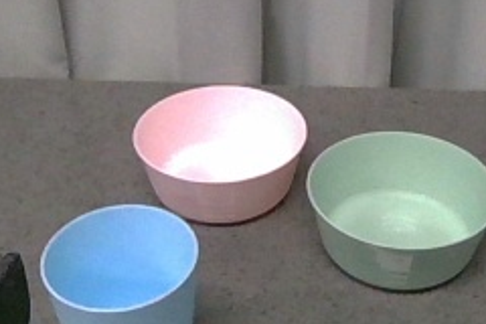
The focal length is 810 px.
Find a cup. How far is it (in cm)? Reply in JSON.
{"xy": [120, 266], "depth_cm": 44.4}
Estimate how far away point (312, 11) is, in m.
0.690
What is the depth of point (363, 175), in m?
0.557
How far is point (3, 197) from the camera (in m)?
0.572
